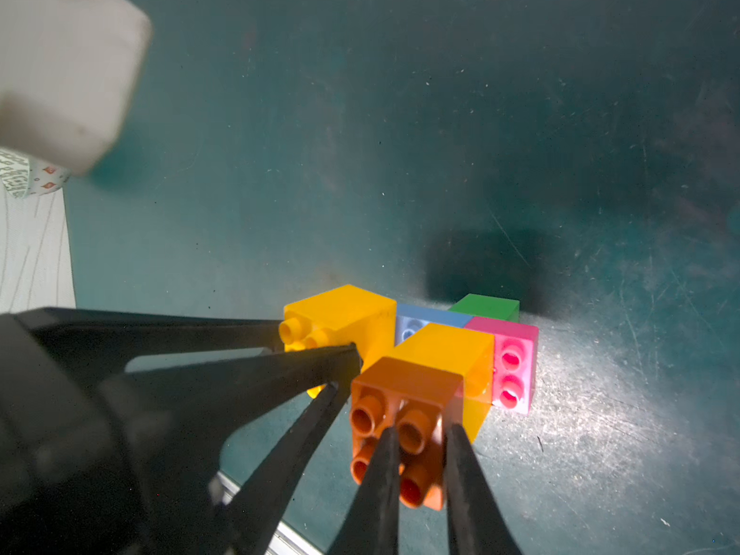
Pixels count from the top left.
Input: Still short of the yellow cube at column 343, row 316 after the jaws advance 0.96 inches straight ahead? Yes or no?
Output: yes
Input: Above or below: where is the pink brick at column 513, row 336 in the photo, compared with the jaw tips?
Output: above
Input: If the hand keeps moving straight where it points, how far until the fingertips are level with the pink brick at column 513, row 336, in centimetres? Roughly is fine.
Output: 4
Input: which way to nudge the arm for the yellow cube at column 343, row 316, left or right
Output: left
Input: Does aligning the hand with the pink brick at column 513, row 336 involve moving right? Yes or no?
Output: yes
